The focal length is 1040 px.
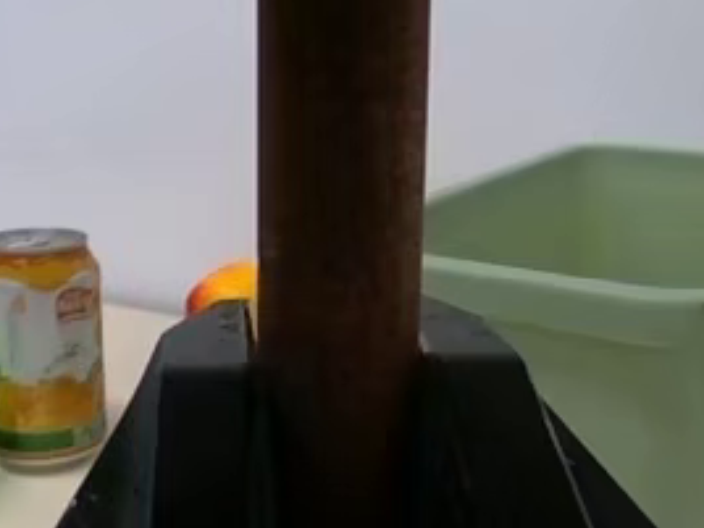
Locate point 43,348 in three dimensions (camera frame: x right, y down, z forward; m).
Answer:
(-0.148, 0.041, 0.485)

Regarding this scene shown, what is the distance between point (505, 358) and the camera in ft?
0.260

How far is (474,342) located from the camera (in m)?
0.082

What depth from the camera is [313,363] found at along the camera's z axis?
75mm

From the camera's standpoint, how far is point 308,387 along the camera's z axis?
2.95 inches

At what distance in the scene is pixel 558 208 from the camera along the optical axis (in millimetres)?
530

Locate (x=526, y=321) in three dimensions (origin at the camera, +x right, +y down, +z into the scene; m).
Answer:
(0.049, 0.017, 0.308)

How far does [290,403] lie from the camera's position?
0.076 m

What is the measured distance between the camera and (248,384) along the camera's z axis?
7.5cm

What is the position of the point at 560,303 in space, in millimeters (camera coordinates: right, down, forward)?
(57, 11, 301)

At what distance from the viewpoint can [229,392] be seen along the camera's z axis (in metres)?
0.073

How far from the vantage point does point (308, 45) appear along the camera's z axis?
0.235 feet
